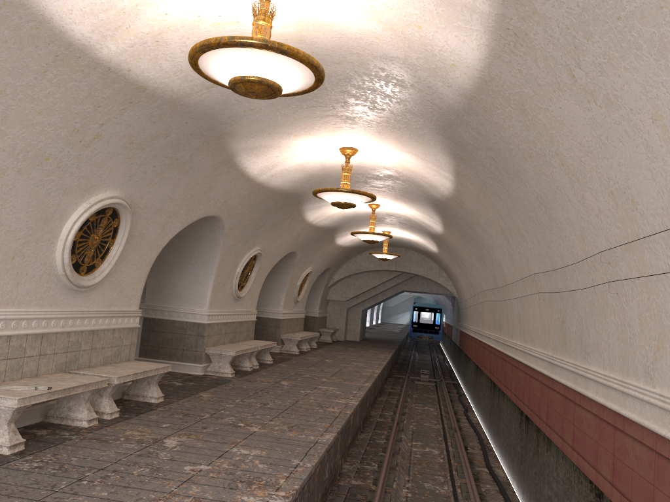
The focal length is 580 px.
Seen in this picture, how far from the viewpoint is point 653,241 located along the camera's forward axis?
3534mm

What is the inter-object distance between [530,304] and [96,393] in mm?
5611

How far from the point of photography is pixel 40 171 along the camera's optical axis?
555 cm

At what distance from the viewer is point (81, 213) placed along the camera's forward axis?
20.9 feet

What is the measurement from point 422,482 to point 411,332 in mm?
29609

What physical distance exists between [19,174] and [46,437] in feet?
8.52

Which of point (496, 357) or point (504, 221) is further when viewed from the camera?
point (496, 357)

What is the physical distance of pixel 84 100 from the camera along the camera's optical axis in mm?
5326

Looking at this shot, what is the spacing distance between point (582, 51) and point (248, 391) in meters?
7.80

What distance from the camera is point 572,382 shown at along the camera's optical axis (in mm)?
5710

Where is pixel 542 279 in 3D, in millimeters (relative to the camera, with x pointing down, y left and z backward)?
(337, -2457, -6863)

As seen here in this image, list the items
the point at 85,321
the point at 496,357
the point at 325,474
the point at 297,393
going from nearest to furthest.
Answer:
the point at 325,474
the point at 85,321
the point at 297,393
the point at 496,357

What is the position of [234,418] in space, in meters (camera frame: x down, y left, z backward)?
(2.15, 1.29, -7.48)

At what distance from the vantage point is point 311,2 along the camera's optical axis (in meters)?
4.72

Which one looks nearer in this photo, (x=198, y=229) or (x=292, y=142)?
(x=292, y=142)

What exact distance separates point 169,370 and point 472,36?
20.1 ft

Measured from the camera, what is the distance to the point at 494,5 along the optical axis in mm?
3609

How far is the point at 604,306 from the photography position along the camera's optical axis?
185 inches

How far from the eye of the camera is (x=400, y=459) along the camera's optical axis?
10146 millimetres

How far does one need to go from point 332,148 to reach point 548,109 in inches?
205

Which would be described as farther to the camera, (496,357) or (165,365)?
(496,357)

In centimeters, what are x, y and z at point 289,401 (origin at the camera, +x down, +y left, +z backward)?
(235, 71, -908)

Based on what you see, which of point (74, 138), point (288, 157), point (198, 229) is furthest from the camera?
point (198, 229)
